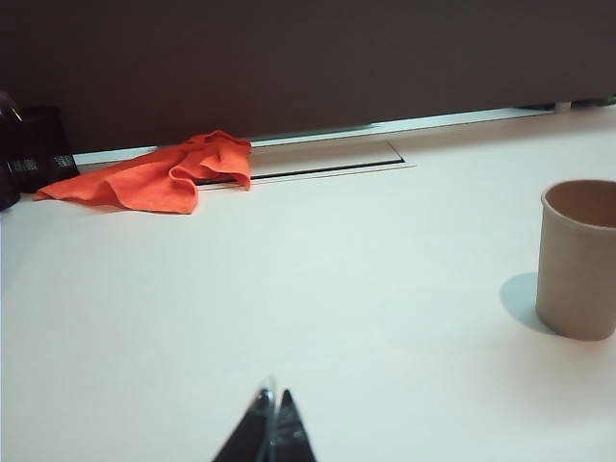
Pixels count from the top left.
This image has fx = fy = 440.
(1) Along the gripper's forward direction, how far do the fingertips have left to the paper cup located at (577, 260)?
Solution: Still 0.168 m.
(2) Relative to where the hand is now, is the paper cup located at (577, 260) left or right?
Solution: Right, no doubt.
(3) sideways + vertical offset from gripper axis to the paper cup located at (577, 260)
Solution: The gripper should go 0.170 m right and 0.069 m down.
